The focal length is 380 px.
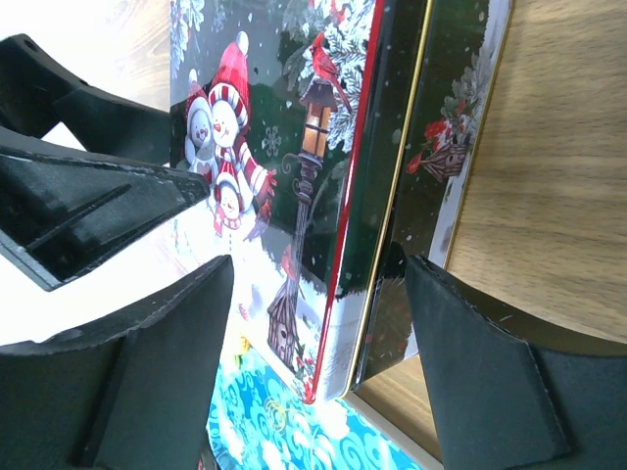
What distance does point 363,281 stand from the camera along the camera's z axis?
131mm

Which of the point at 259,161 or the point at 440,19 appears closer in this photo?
the point at 440,19

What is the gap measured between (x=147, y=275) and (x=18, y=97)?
0.484 meters

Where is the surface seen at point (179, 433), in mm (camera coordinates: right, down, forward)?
(-34, 49, 95)

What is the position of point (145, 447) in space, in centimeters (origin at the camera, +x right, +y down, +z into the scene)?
(-3.6, 4.3, 7.8)

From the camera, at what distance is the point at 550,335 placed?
0.223ft

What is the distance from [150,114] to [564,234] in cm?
23.9

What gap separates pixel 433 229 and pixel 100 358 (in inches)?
4.65

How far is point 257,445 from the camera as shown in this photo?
38.0cm

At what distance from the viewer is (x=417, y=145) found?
0.394 feet

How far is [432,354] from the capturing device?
11.4cm

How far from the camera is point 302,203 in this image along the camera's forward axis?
134 millimetres

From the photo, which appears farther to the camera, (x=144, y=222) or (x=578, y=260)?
(x=144, y=222)

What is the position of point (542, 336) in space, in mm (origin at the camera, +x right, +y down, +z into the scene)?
(40, 18, 68)

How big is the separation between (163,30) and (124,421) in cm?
45.3

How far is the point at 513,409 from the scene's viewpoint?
0.228 feet

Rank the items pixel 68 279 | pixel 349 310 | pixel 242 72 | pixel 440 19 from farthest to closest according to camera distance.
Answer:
pixel 68 279
pixel 242 72
pixel 349 310
pixel 440 19

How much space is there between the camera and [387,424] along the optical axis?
21.1 cm

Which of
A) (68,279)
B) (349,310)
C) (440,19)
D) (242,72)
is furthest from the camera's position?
(68,279)

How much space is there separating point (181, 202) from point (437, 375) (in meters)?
0.142

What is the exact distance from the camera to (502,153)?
13.7 cm

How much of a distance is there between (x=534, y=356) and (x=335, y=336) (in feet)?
0.258

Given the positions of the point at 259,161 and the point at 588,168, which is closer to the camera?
the point at 588,168
